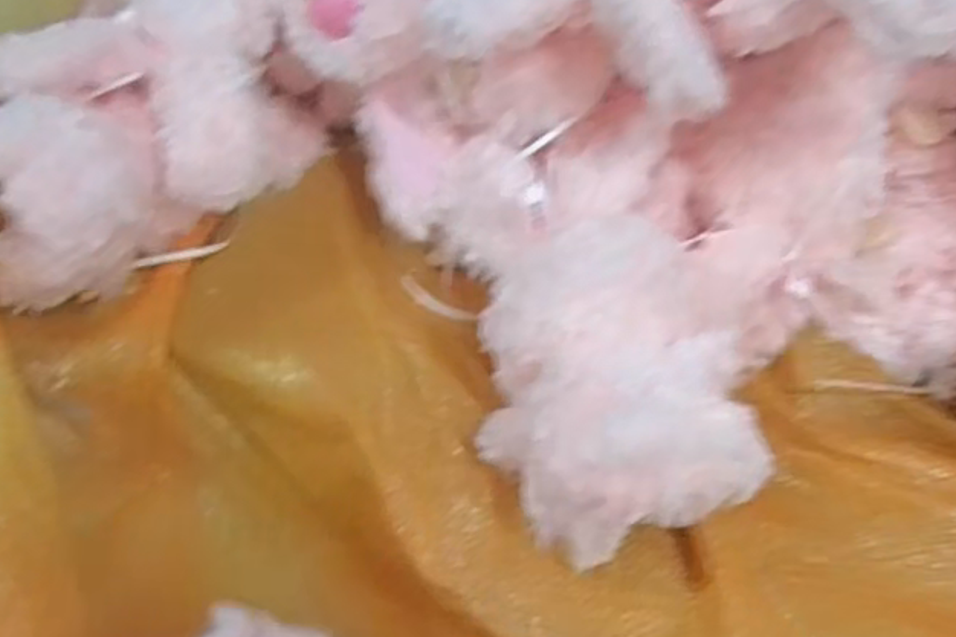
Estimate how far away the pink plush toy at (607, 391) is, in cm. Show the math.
Edges: (562, 228), (692, 526)
True size ≈ 13.7 cm
Size in pixels = sqrt((692 - 562)^2 + (526 - 228)^2) = 325 px
Focal length ≈ 940 px
Distance from the camera = focal length * true size / size in pixels = 940 * 13.7 / 325 = 39.6 cm
